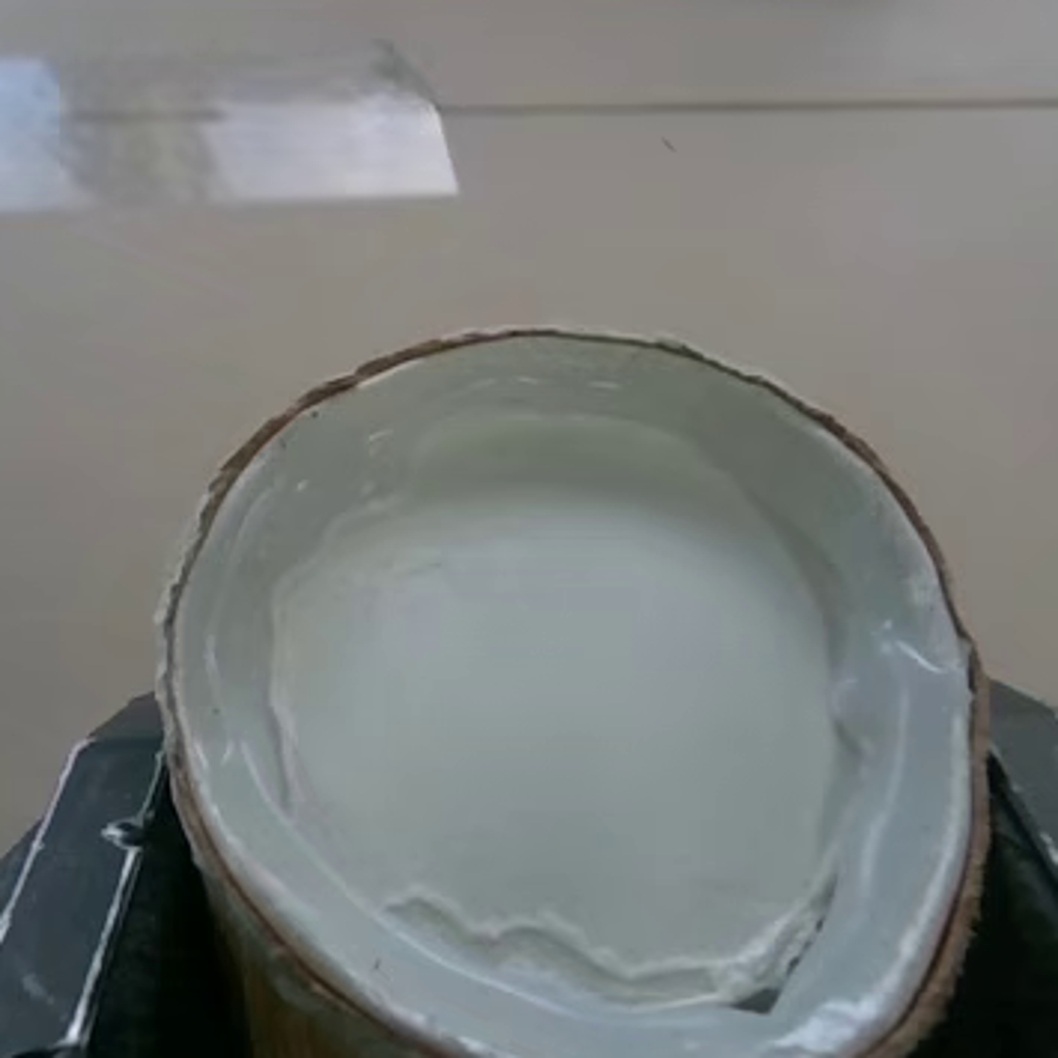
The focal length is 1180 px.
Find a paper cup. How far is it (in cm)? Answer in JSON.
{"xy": [570, 683], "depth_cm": 7.6}
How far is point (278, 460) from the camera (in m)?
0.077
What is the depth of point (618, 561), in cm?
8.1
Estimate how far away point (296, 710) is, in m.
0.072
